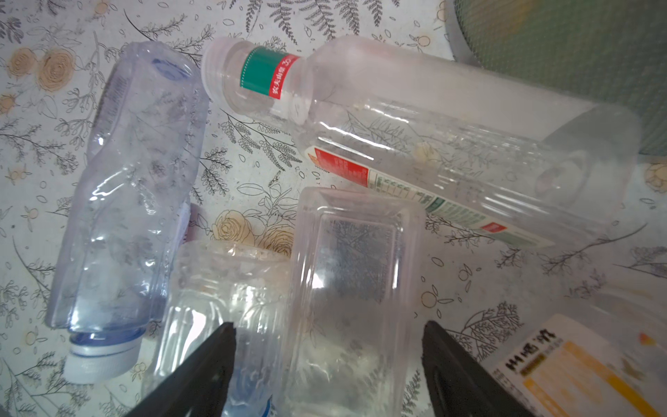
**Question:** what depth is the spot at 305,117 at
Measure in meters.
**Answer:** 0.117 m or so.

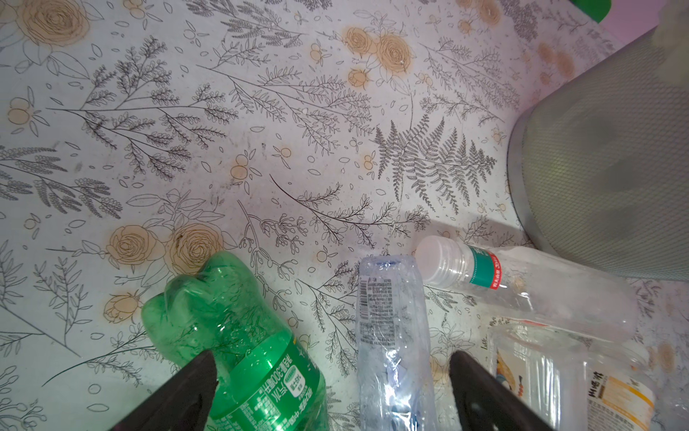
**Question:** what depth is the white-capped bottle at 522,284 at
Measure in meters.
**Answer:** 0.199 m or so.

